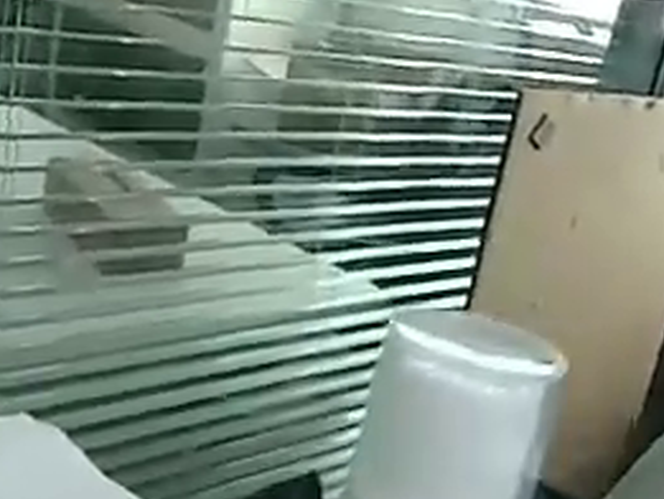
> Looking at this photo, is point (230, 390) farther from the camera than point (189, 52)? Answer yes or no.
yes
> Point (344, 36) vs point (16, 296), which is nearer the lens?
point (16, 296)
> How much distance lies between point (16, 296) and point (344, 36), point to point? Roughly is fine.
approximately 32 centimetres
